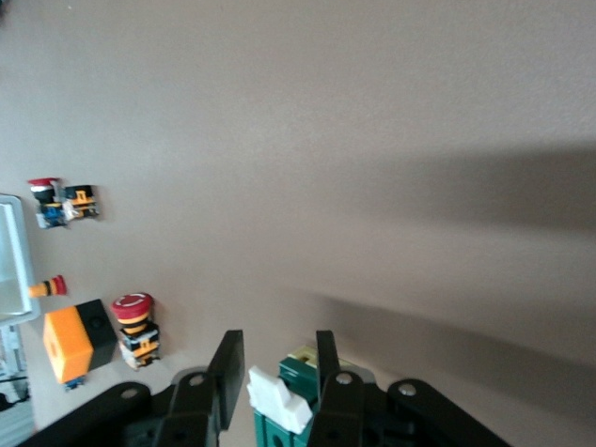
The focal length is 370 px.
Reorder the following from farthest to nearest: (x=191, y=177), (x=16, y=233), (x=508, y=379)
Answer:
(x=16, y=233)
(x=191, y=177)
(x=508, y=379)

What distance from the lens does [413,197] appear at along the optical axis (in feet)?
0.549

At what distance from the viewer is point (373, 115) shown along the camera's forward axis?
0.573 ft

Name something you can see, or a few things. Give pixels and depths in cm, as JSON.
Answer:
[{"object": "white slider", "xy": [275, 398], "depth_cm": 17.9}]

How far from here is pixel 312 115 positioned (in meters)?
0.200

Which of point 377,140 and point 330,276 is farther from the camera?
point 330,276

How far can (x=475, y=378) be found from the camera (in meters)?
0.161

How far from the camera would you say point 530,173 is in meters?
0.134

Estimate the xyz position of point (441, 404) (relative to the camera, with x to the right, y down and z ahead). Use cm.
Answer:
(4.0, 5.1, 10.1)

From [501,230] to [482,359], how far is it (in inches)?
2.29

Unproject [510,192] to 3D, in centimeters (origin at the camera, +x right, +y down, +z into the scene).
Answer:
(8.3, -1.2, 14.0)

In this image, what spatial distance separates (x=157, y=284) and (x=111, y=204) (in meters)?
0.124

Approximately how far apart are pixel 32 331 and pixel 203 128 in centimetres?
98.2

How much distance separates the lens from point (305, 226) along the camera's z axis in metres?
0.217

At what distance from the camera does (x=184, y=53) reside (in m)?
0.274

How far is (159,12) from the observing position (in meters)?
0.289

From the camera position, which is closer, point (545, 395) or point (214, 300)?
point (545, 395)

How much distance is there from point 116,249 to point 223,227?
0.757 feet
